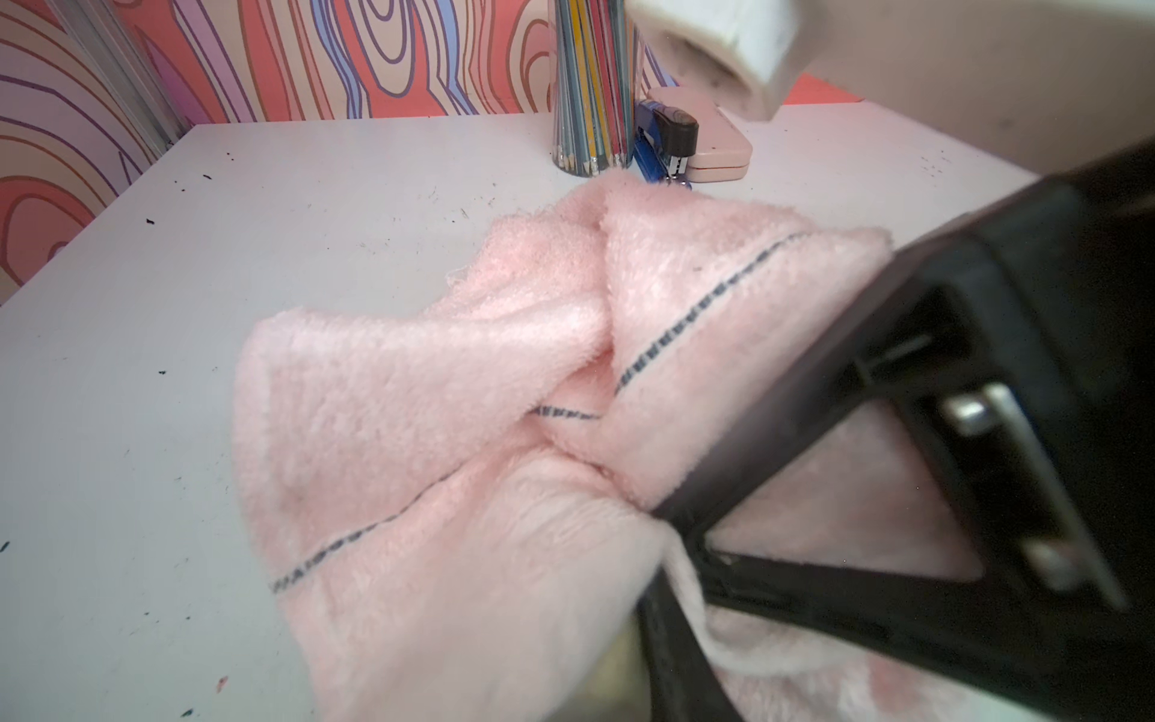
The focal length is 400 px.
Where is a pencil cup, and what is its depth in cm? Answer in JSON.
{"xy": [591, 94], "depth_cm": 35.3}
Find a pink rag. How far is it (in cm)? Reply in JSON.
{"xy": [443, 537], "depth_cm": 9.0}
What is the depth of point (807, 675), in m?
0.085
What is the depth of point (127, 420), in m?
0.221
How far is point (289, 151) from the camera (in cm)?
42.2
